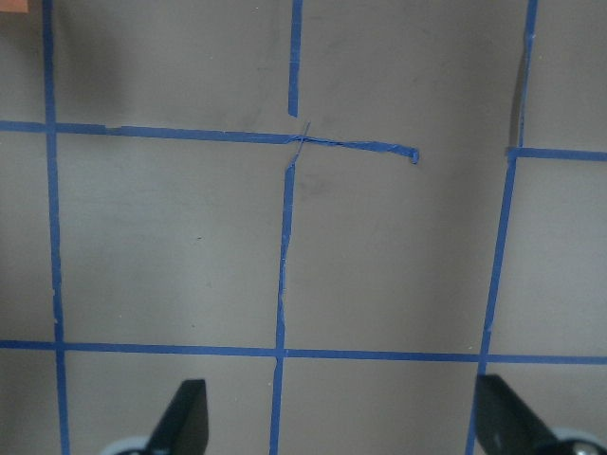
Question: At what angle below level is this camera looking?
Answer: About 79°.

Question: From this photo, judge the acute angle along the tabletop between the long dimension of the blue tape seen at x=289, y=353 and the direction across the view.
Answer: About 3°.

